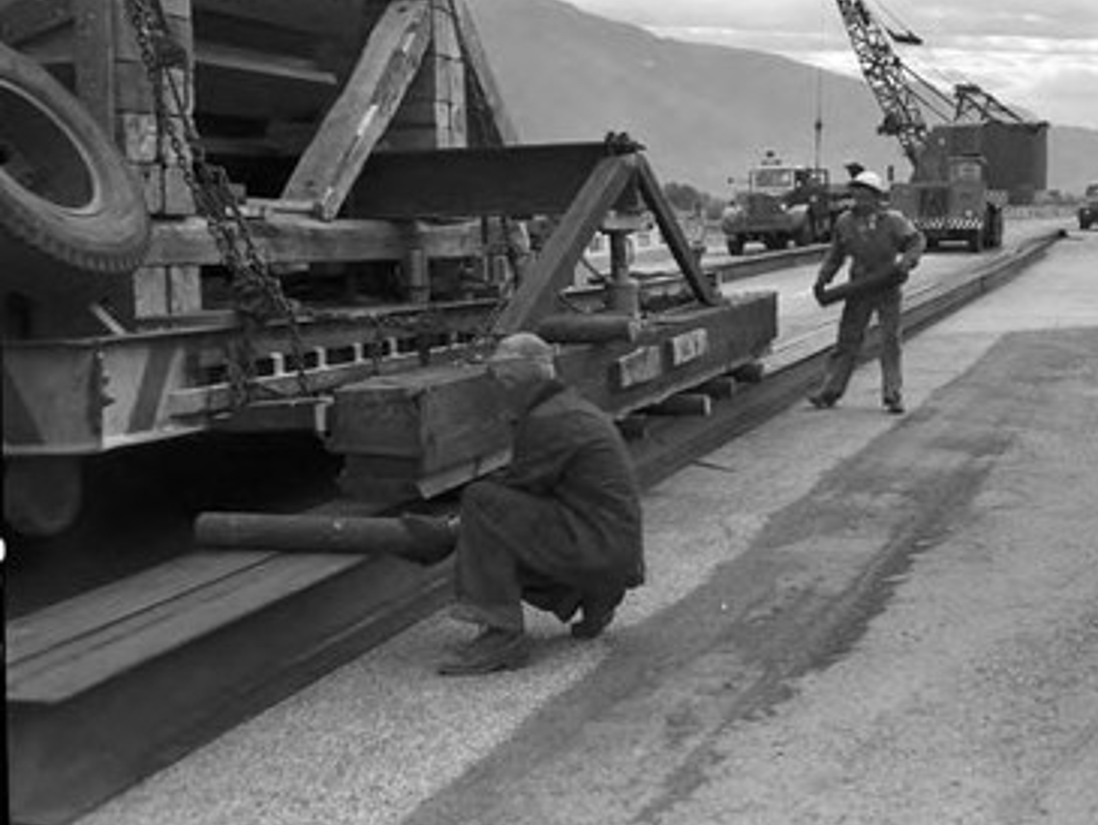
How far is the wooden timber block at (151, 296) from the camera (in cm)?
590.6
